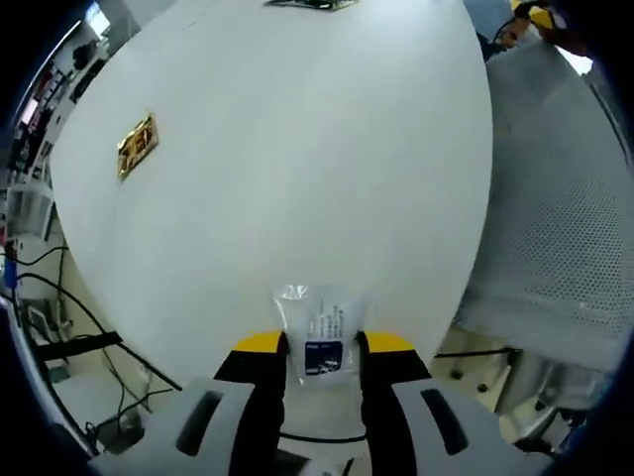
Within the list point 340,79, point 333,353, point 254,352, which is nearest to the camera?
point 254,352

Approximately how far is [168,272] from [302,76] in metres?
0.205

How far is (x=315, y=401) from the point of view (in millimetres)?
120

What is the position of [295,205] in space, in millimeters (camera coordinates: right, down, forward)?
(-17, -21, 138)

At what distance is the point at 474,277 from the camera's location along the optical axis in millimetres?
134

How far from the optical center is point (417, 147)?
144 mm

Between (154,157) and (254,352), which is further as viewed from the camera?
(154,157)

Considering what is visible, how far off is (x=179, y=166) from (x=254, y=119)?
75mm

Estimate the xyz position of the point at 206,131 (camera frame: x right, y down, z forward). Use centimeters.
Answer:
(-9.9, -9.3, 14.6)

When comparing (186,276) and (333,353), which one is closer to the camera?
(333,353)

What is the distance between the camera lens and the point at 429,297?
0.426 feet

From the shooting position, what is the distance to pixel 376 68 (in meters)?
0.156

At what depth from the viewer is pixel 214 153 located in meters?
0.143

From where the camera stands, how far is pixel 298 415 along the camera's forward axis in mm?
117

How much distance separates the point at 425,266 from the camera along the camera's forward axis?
0.133 m

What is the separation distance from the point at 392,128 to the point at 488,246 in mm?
128

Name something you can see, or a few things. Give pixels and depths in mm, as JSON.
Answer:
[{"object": "white desk", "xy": [297, 149], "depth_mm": 143}]

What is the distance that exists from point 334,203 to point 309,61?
15.7 centimetres
